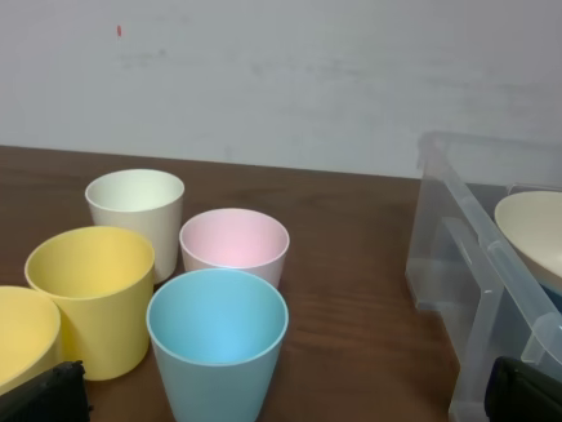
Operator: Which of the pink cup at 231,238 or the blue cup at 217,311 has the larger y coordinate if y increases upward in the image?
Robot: the pink cup
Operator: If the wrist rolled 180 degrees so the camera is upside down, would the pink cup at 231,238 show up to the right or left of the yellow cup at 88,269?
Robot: left
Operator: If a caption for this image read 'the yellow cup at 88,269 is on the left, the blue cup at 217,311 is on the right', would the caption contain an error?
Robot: no
